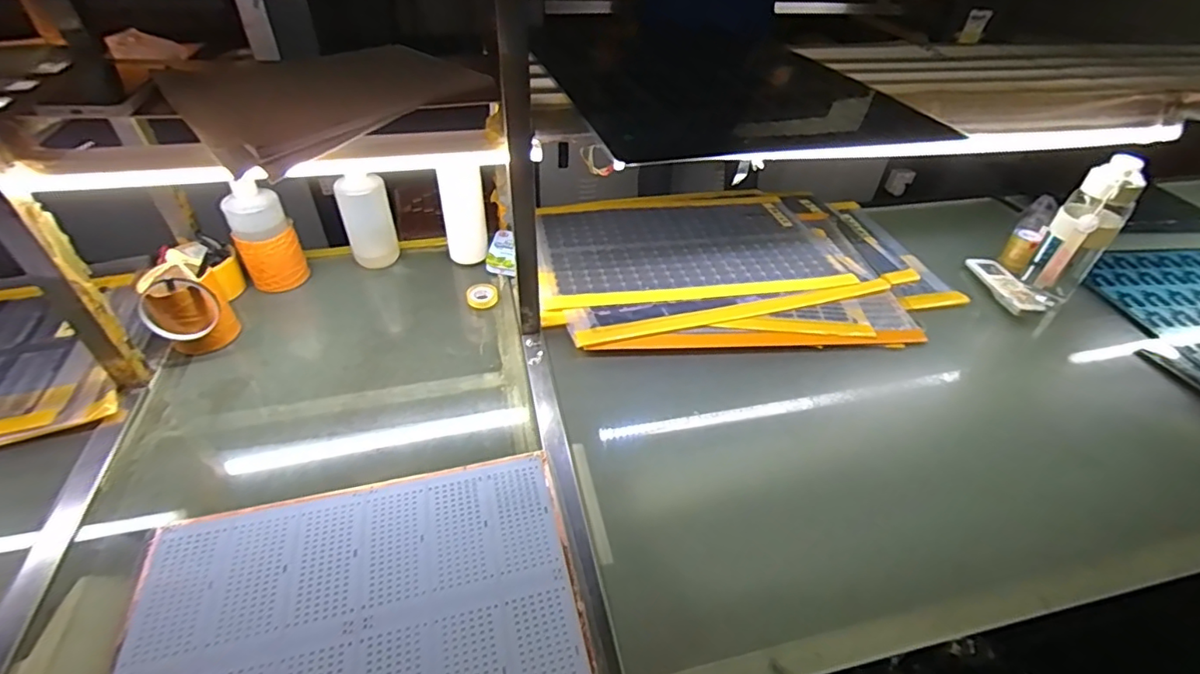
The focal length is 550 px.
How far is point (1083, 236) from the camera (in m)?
0.830
